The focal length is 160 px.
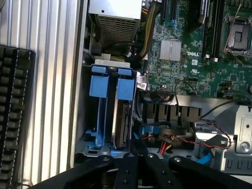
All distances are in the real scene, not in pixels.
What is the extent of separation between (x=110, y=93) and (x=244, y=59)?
0.33m

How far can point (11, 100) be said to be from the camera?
1.014 ft

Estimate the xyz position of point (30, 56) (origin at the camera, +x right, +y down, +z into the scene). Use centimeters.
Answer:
(-19.9, -8.3, 32.2)

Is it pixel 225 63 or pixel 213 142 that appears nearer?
pixel 213 142

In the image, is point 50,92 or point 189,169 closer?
point 189,169

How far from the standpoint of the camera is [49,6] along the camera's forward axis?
34.2 centimetres

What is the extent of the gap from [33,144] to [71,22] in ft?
0.96

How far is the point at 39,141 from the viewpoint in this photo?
1.163ft

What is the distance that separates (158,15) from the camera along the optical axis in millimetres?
334

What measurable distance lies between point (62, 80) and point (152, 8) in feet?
0.79

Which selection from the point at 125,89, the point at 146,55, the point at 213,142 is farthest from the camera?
the point at 146,55

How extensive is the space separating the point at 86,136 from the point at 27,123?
19.3 cm

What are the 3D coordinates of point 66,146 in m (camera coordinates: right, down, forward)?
(-0.139, 0.118, 0.362)

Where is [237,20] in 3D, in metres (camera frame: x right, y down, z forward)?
(0.253, -0.171, 0.347)

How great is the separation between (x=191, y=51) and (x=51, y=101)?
0.33 metres

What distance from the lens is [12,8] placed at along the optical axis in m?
0.34

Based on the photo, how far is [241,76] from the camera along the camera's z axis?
1.163 ft

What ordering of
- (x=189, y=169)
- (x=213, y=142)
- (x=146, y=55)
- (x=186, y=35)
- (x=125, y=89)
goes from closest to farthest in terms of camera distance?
(x=189, y=169) → (x=125, y=89) → (x=213, y=142) → (x=146, y=55) → (x=186, y=35)

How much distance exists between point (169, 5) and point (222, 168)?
0.33 meters

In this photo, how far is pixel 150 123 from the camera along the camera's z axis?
26.3 centimetres

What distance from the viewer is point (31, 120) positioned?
34.9cm

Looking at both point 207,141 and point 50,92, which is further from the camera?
point 50,92

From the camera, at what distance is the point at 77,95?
0.595 ft
